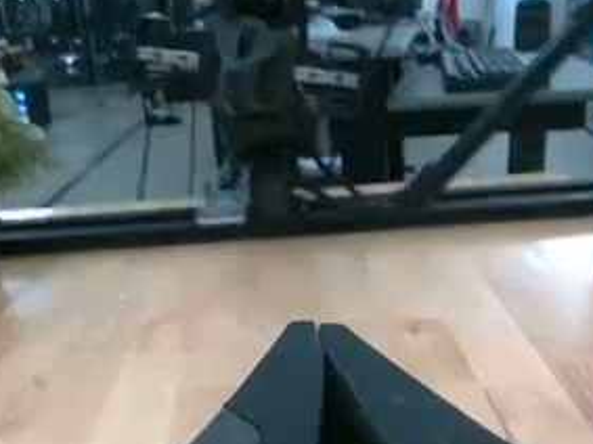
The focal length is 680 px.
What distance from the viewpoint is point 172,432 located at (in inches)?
15.48

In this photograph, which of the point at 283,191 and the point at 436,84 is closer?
the point at 283,191

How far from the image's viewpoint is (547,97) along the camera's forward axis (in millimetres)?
1038

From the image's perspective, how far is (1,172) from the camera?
0.608 metres

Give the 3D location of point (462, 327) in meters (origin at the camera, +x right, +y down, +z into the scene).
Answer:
(0.119, 0.077, 0.496)

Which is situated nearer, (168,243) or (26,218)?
(168,243)

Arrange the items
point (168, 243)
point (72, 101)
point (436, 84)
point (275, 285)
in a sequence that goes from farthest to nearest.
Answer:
point (72, 101) > point (436, 84) > point (168, 243) > point (275, 285)

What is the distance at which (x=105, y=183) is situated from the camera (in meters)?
3.589

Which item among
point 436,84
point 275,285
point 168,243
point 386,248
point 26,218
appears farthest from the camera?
point 436,84

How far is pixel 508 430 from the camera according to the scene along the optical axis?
376 millimetres

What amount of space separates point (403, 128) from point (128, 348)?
2.390 feet

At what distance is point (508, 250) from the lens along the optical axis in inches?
25.10

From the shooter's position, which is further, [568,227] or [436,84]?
[436,84]

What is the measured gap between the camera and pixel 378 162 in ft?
3.677

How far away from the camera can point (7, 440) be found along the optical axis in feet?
1.288

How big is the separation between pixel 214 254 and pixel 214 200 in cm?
11.5

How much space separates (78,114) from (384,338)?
4.416 metres

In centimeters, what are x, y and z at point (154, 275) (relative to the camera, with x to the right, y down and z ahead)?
(-13.5, 5.0, 63.2)

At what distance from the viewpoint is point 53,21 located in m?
4.641

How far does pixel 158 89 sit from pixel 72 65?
4565mm

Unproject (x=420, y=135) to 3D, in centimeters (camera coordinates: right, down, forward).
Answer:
(19.9, -14.1, 112.1)

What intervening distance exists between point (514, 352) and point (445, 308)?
81 mm

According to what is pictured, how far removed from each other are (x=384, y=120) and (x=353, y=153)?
0.247 ft
